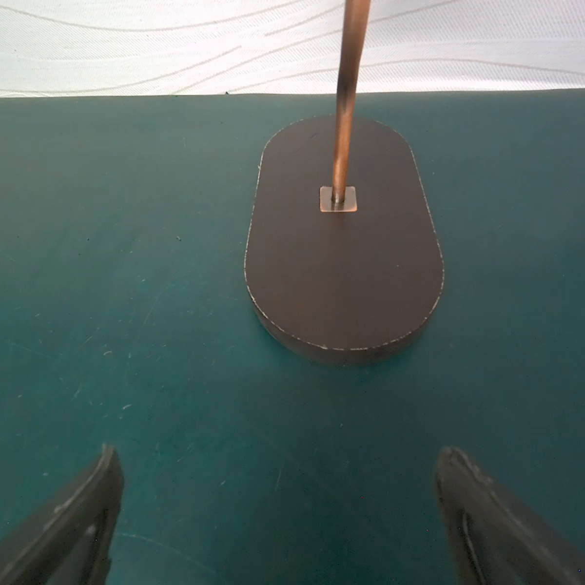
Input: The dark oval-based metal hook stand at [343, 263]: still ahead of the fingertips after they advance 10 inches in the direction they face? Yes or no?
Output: No.
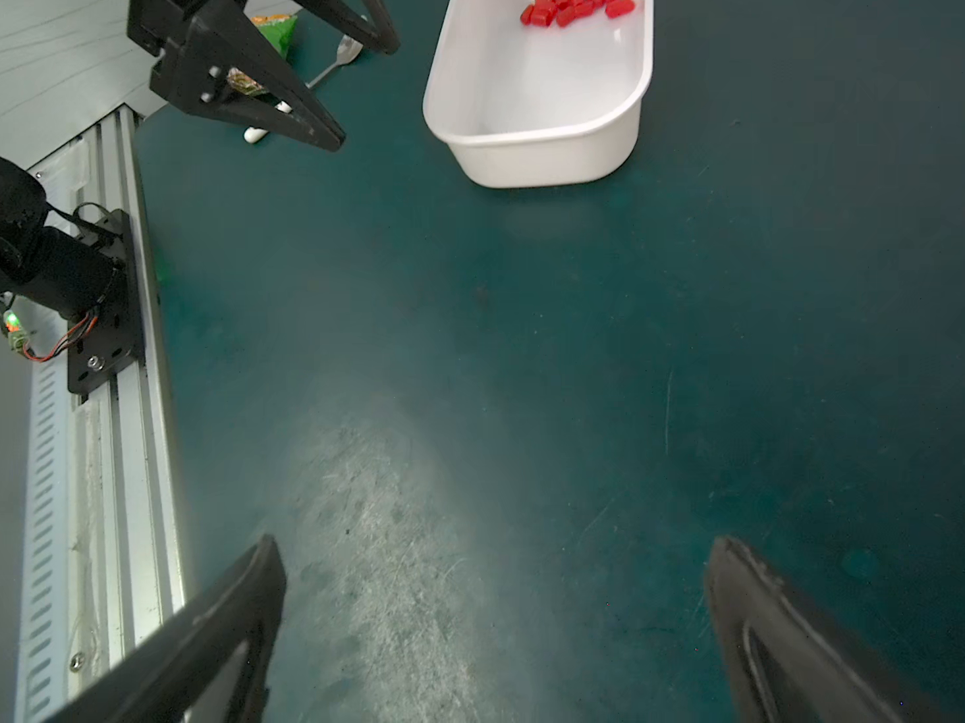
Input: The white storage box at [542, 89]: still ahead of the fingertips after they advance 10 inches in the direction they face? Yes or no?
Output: Yes.
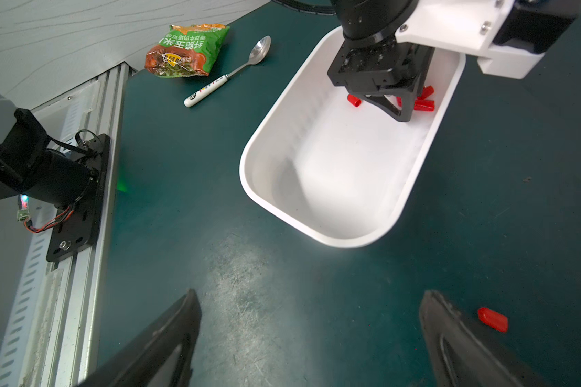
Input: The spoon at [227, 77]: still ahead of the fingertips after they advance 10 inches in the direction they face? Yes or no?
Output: Yes.
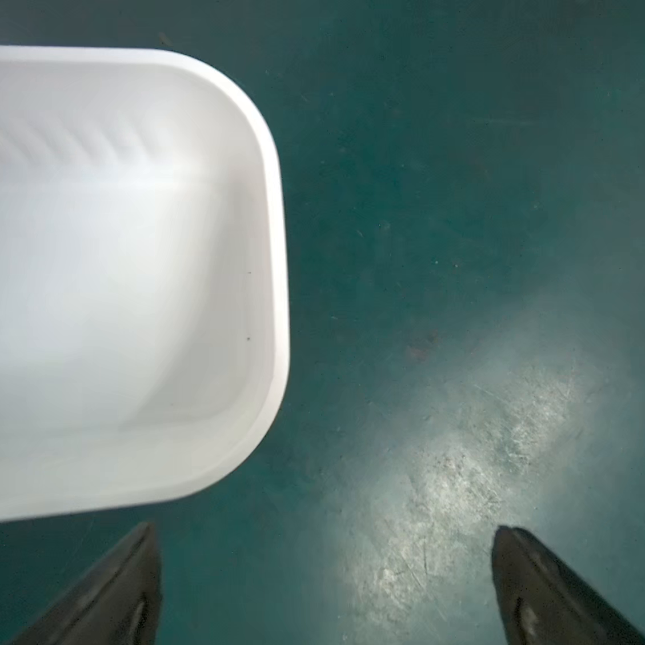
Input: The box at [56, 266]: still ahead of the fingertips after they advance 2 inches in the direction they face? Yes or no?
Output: Yes.
